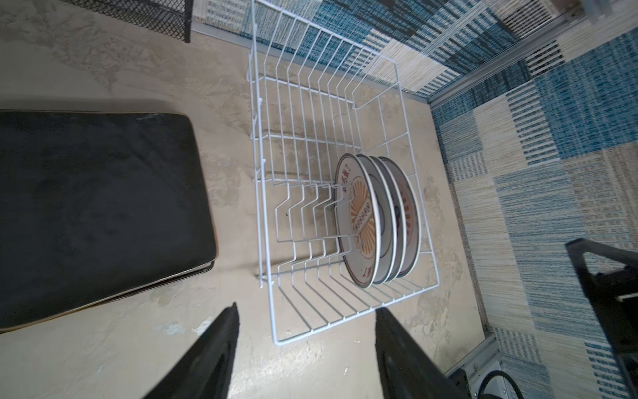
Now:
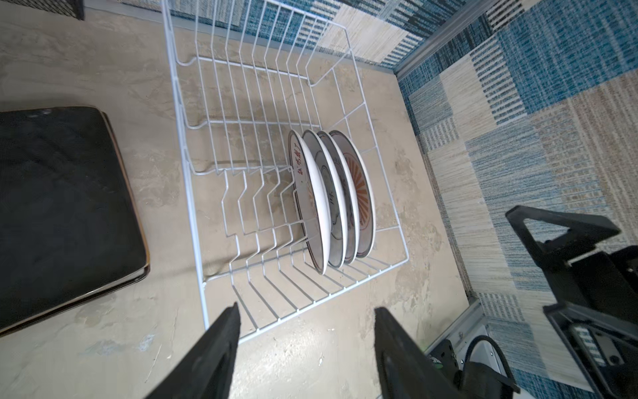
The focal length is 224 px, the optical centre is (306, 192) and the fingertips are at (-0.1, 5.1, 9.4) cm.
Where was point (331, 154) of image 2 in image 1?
[385, 178]
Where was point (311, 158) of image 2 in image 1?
[369, 181]
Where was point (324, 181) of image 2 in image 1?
[381, 203]
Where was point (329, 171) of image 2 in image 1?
[386, 195]
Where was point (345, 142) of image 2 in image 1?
[395, 169]
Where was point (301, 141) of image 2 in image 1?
[361, 165]
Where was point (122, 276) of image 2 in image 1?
[196, 265]
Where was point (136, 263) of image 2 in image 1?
[207, 255]
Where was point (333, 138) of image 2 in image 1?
[385, 164]
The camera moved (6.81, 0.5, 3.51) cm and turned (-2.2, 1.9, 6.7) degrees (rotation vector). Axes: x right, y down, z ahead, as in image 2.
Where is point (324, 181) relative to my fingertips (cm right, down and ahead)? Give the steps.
Same point in image 1: (381, 203)
Lens distortion: small
Without the rotation = (381, 203) rotated by (2.2, -1.9, -6.7) degrees = (373, 186)
Shift in x = 373 - 324 = 49 px
Pixels from centre = 373 - 306 = 67 px
Depth = (focal length * move right - pixels from centre * move ahead) / shift = (224 * 6.81 - 67 * 3.51) / 49 = (1525.44 - 235.17) / 49 = 1290.27 / 49 = 26.3 cm
Right of the camera = (x - centre x) * depth / focal length = (324 - 306) * 26.3 / 224 = 2.1 cm
Down from the camera = (y - centre y) * depth / focal length = (181 - 192) * 26.3 / 224 = -1.3 cm
Offset = (right, down, depth) - fingertips = (2.1, -1.3, 26.3) - (-0.1, 5.1, 9.4) = (2.2, -6.4, 16.9) cm
Between the fingers? no
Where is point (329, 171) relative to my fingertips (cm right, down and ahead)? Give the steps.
Same point in image 1: (386, 195)
Lens distortion: small
Without the rotation = (386, 195) rotated by (2.2, -1.9, -6.7) degrees = (377, 178)
Shift in x = 377 - 329 = 48 px
Pixels from centre = 377 - 306 = 71 px
Depth = (focal length * move right - pixels from centre * move ahead) / shift = (224 * 6.81 - 71 * 3.51) / 48 = (1525.44 - 249.21) / 48 = 1276.23 / 48 = 26.6 cm
Right of the camera = (x - centre x) * depth / focal length = (329 - 306) * 26.6 / 224 = 2.7 cm
Down from the camera = (y - centre y) * depth / focal length = (171 - 192) * 26.6 / 224 = -2.5 cm
Offset = (right, down, depth) - fingertips = (2.7, -2.5, 26.6) - (-0.1, 5.1, 9.4) = (2.8, -7.6, 17.2) cm
Between the fingers? no
